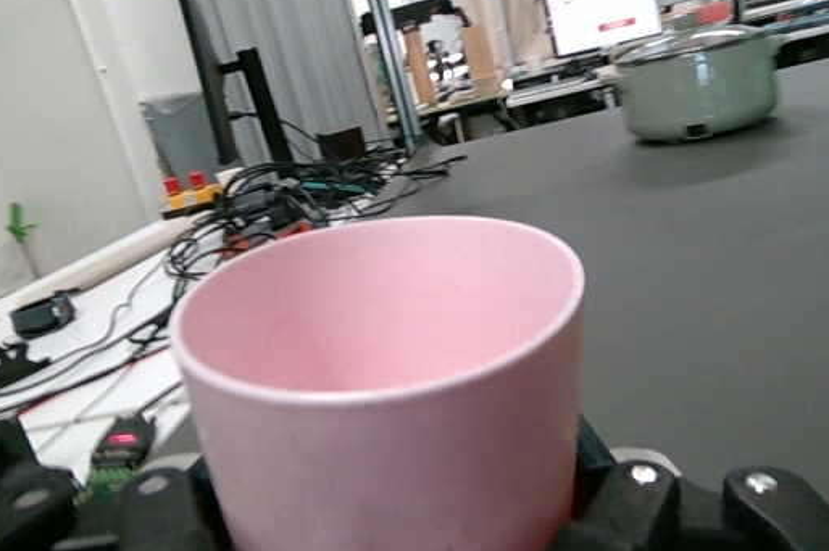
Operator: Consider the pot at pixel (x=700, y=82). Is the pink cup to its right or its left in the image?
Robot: left
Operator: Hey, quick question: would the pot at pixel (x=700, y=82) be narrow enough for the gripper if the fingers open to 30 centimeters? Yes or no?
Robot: yes
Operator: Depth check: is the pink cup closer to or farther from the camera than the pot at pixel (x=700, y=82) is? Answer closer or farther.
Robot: closer
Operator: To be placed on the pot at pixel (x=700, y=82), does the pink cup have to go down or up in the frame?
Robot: up
